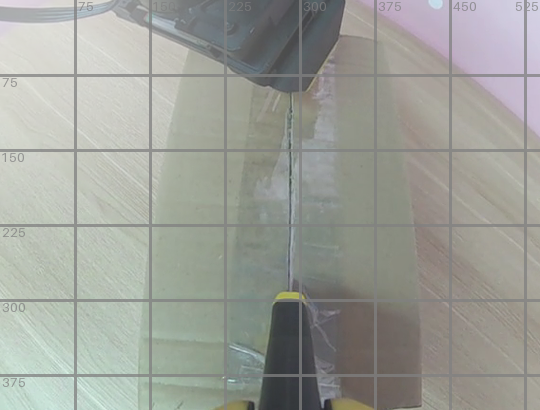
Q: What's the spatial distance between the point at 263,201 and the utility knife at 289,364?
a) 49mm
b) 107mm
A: b) 107mm
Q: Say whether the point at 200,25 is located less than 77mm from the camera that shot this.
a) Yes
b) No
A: b) No
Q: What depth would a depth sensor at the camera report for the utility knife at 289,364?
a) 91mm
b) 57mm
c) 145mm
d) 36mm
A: a) 91mm
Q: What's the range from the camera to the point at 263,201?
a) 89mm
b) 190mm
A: b) 190mm
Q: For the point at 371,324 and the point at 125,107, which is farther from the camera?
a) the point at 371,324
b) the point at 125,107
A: b) the point at 125,107
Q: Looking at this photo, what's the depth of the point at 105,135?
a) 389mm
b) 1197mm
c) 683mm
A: a) 389mm
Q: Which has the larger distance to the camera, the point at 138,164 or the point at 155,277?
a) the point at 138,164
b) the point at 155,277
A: a) the point at 138,164
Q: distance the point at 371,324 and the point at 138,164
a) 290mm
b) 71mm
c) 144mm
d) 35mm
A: a) 290mm
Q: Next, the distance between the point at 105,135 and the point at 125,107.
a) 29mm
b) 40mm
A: b) 40mm
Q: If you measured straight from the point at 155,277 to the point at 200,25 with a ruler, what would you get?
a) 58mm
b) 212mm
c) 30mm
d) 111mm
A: d) 111mm
